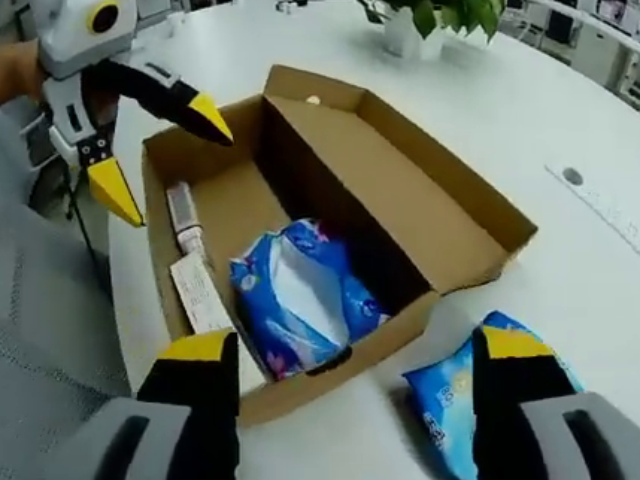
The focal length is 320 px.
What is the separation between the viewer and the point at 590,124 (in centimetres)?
42.9

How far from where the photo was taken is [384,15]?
1.733 ft

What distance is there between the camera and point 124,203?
16.5 centimetres

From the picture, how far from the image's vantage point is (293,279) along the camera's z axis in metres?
0.232

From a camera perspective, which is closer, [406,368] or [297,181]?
[406,368]

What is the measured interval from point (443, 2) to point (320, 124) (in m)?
0.405

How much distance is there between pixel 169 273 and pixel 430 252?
0.645 feet

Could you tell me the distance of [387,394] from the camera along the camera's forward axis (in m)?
0.224

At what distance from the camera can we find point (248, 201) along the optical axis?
35.0 cm

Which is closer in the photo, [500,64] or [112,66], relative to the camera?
[112,66]

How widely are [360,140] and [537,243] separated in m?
0.237

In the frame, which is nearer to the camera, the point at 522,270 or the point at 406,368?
the point at 406,368

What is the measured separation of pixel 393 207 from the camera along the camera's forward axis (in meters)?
0.241

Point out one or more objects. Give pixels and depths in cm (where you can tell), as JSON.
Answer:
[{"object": "long white carton", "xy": [199, 291], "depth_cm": 21.6}, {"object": "open brown cardboard shoe box", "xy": [322, 216], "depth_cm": 29.1}, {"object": "round white worktop", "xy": [621, 291]}, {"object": "blue plastic tissue pack", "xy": [300, 298], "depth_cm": 22.0}]

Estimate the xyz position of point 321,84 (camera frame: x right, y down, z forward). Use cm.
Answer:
(-0.1, -19.7, 36.6)

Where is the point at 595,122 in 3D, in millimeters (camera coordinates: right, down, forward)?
(575, -225, 434)

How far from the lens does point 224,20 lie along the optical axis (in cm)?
94.6

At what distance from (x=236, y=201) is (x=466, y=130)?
34.6cm
